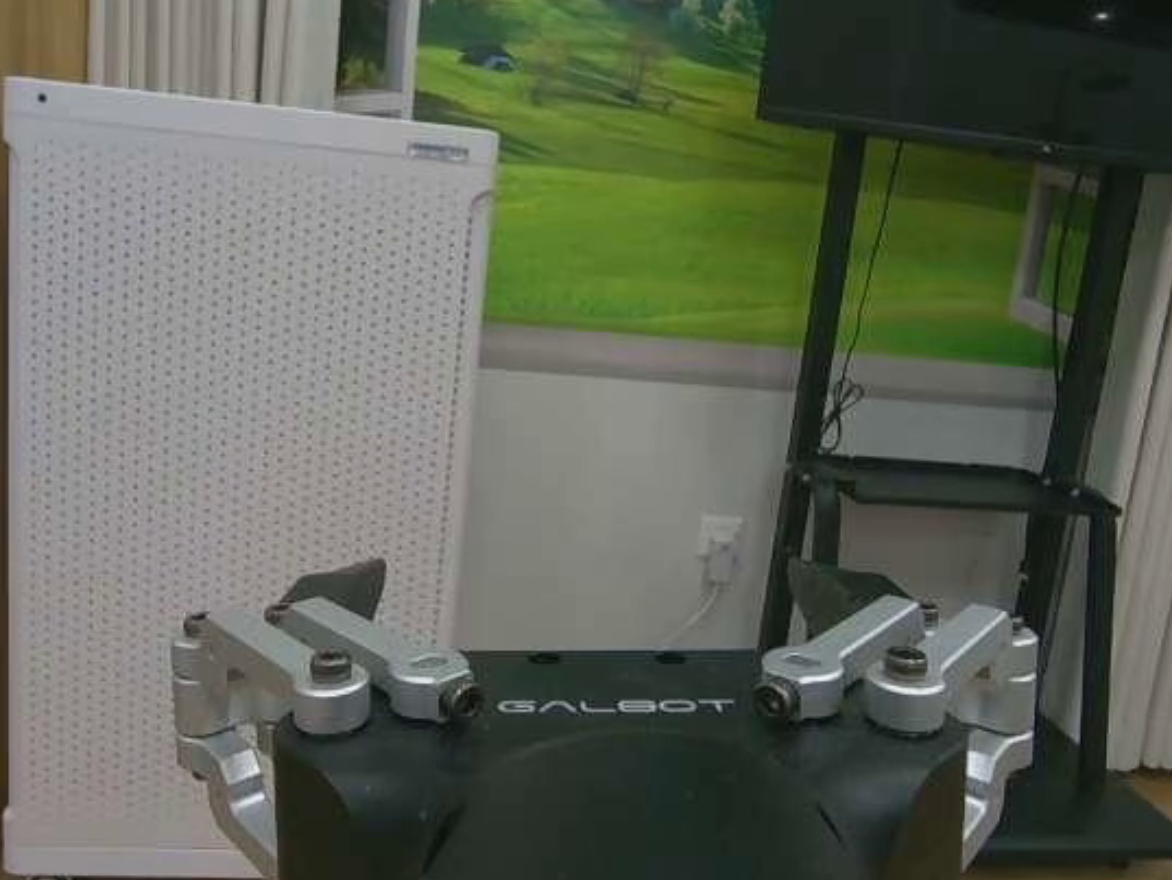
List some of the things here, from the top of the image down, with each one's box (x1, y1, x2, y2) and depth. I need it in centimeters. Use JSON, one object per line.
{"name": "white perforated panel", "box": [7, 81, 493, 860], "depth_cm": 103.4}
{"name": "white wall socket", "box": [696, 513, 744, 557], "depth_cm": 168.8}
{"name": "white power plug", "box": [696, 515, 744, 585], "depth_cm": 168.5}

